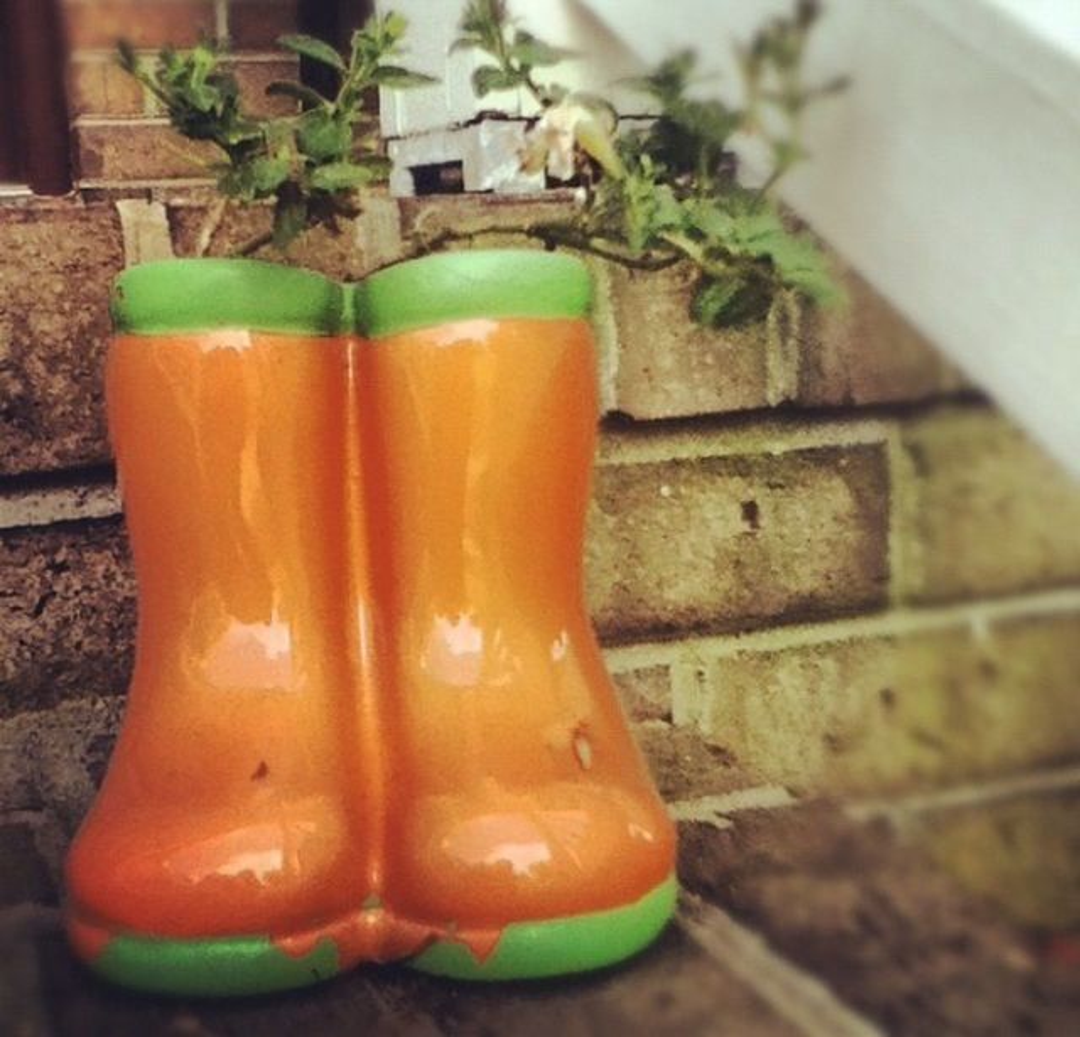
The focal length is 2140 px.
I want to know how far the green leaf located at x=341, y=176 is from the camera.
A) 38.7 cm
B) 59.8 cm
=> B
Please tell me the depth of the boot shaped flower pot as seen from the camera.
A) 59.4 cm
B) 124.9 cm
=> A
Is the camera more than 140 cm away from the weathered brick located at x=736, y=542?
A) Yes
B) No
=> B
